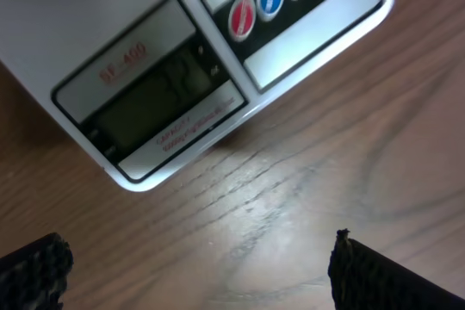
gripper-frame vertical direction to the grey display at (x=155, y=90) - up
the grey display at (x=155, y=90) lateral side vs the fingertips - left
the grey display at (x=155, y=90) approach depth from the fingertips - 5.1 cm
